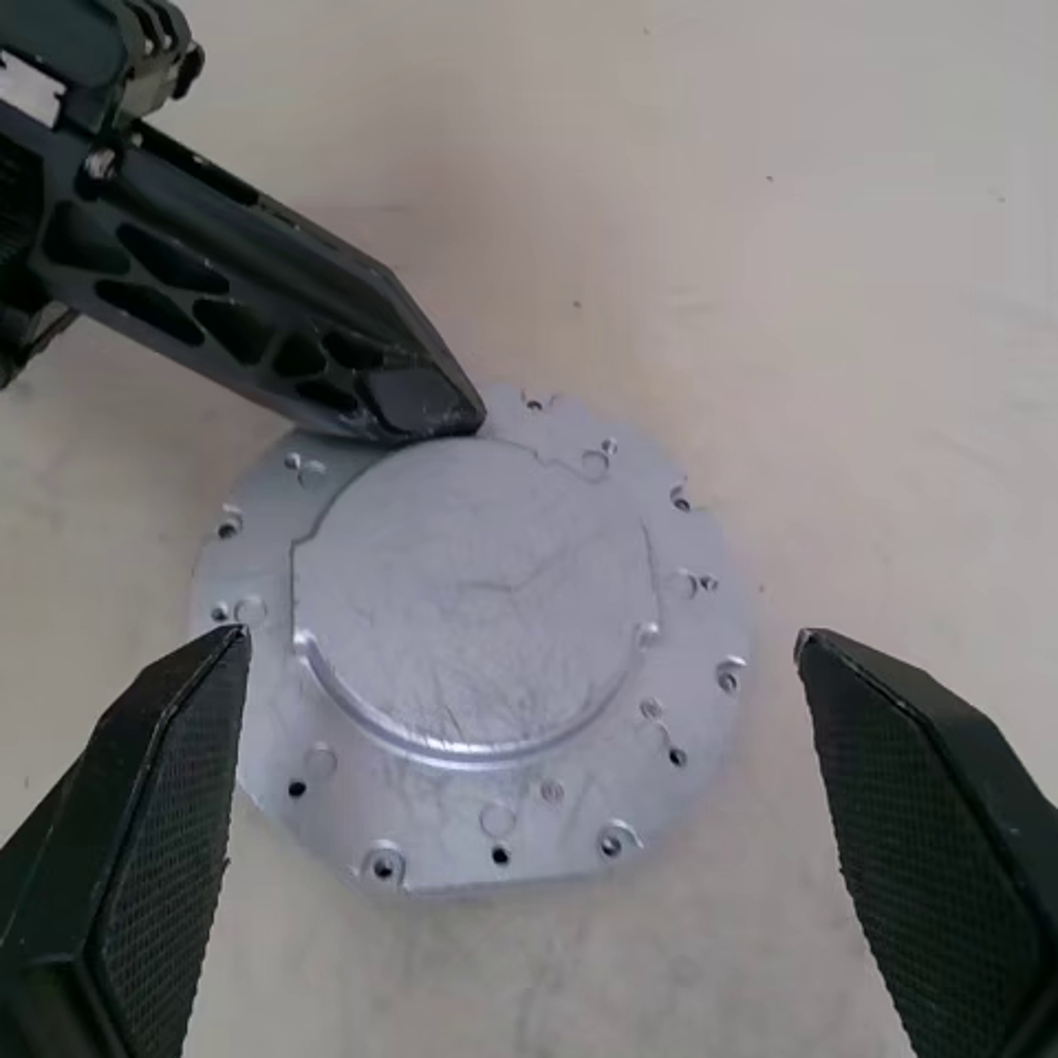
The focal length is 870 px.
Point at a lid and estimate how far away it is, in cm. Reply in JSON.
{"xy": [472, 642], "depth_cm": 14.5}
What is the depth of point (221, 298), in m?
0.135
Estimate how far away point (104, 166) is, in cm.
12.3
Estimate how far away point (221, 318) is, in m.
0.138
